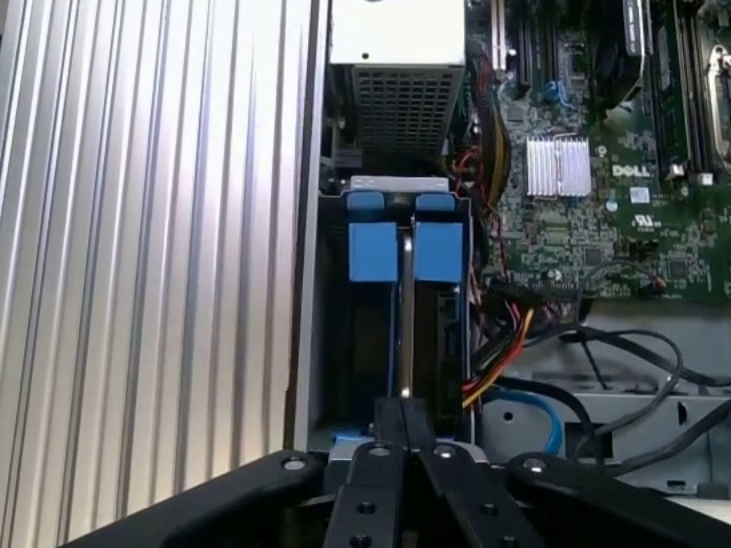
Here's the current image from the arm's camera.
The slatted table at (135,210) lies at a distance from the surface at (10,520) of about 9.5 inches.
The range from the camera to the surface at (706,482) is 10.4 inches.
Measured from the camera, the surface at (170,400) is 15.0 inches away.
The picture puts the slatted table at (135,210) at a depth of 15.9 inches.
The picture puts the surface at (10,520) at a depth of 14.6 inches.
Seen from the camera, of the surface at (211,447) and the surface at (156,36) the further one is the surface at (156,36).
